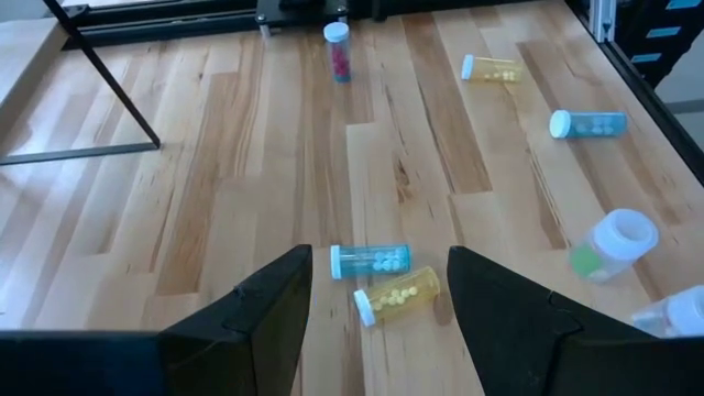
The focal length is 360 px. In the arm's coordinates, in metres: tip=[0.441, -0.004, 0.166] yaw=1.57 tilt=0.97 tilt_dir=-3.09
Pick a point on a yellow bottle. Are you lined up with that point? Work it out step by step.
Yellow bottle: at (411, 289)
Going straight down, the gripper lands at: (391, 369)
Offset right in the image ≈ 0.019 m
Offset up in the image ≈ 0.054 m
Image right, in the arm's axes = (cos(yaw), sin(yaw)) = (cos(1.57), sin(1.57)) = (0.001, 1.000)
Image up, in the arm's axes = (-sin(yaw), cos(yaw)) = (-1.000, 0.001)
Move = offset right * image right + offset up * image up = 0.019 * (0.001, 1.000) + 0.054 * (-1.000, 0.001) = (-0.054, 0.019) m
Target = tip + move = (0.441, -0.004) + (-0.054, 0.019) = (0.387, 0.015) m
Distance to move = sqrt((-0.054)^2 + 0.019^2) = 0.057 m
Lined up (within 0.02 m)? 0.057 >= 0.02, so no
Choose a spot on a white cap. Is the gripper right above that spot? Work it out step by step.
White cap: at (627, 235)
Going straight down, the gripper lands at: (391, 369)
Offset right in the image ≈ 0.159 m
Offset up in the image ≈ 0.066 m
Image right, in the arm's axes = (cos(yaw), sin(yaw)) = (cos(1.57), sin(1.57)) = (0.001, 1.000)
Image up, in the arm's axes = (-sin(yaw), cos(yaw)) = (-1.000, 0.001)
Move = offset right * image right + offset up * image up = 0.159 * (0.001, 1.000) + 0.066 * (-1.000, 0.001) = (-0.066, 0.159) m
Target = tip + move = (0.441, -0.004) + (-0.066, 0.159) = (0.375, 0.155) m
Distance to move = sqrt((-0.066)^2 + 0.159^2) = 0.172 m
Lined up (within 0.02 m)? 0.172 >= 0.02, so no
